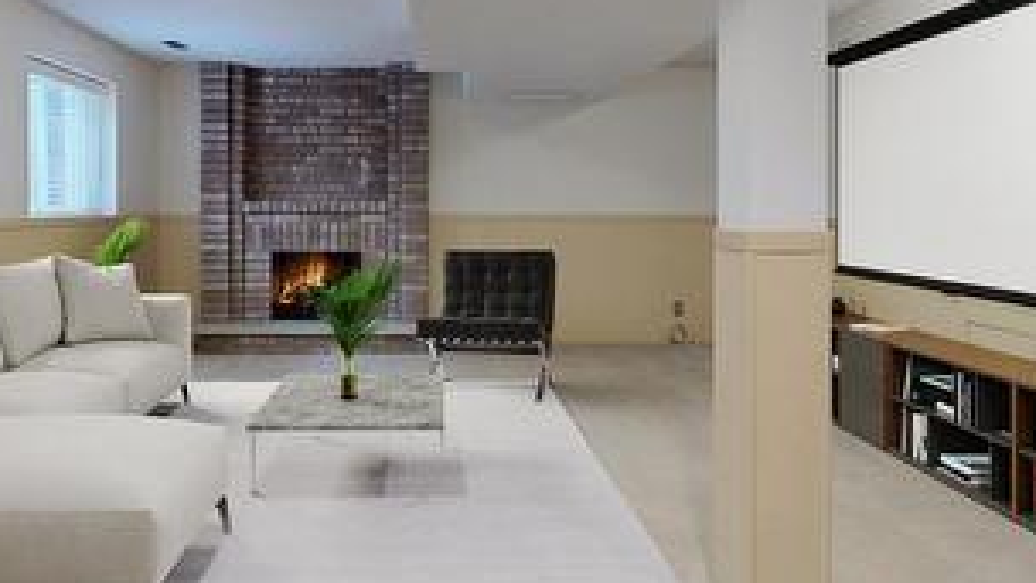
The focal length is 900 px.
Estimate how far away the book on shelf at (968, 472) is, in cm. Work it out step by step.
Edges: (938, 466), (992, 466)
True size ~ 23.4 cm
Size in pixels = 992 - 938 = 54 px
Distance = focal length * true size / size in pixels = 900 * 23.4 / 54 = 390.0 cm
